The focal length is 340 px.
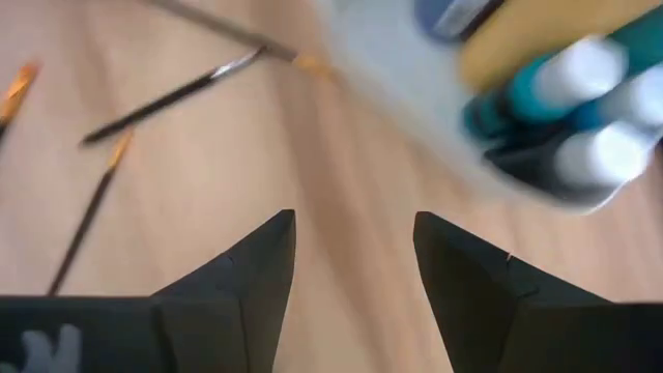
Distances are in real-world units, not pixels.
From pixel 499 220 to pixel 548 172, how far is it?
0.245 feet

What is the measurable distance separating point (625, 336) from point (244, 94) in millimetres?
240

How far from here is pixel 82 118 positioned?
23.5cm

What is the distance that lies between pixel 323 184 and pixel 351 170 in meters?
0.02

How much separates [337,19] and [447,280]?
0.22 meters

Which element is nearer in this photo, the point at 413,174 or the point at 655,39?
the point at 655,39

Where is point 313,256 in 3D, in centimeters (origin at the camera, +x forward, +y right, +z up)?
(24.1, -1.1, -4.9)

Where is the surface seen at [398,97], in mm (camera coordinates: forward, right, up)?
(247, 51, 67)

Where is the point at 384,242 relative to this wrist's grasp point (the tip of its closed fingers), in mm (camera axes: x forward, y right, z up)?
(135, 30, -21)

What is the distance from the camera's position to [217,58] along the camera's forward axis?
0.795 feet

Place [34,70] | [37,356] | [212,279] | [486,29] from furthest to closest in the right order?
[34,70]
[486,29]
[212,279]
[37,356]

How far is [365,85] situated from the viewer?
24.7 centimetres

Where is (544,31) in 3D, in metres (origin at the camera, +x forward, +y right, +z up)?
(0.181, 0.117, 0.085)

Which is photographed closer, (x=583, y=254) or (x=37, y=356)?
(x=37, y=356)

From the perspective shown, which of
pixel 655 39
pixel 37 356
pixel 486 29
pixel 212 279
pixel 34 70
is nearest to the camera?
pixel 37 356

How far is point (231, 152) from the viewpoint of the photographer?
0.24m

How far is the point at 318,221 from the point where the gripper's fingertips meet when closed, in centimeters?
13.4

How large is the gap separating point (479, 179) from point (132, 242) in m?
0.25

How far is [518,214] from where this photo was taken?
0.25 m

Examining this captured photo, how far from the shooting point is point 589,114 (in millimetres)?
161

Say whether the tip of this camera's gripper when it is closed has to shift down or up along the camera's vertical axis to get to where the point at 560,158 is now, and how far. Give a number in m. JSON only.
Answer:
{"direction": "up", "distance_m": 0.034}

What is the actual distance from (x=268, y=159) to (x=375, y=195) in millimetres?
81

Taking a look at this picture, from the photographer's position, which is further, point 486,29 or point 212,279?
point 486,29

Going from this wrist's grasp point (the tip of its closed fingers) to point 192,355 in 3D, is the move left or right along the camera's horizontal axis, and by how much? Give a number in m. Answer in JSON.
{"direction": "left", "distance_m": 0.027}

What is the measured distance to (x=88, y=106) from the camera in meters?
0.24

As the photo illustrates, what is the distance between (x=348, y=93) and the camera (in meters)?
0.25

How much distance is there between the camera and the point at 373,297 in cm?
24.2
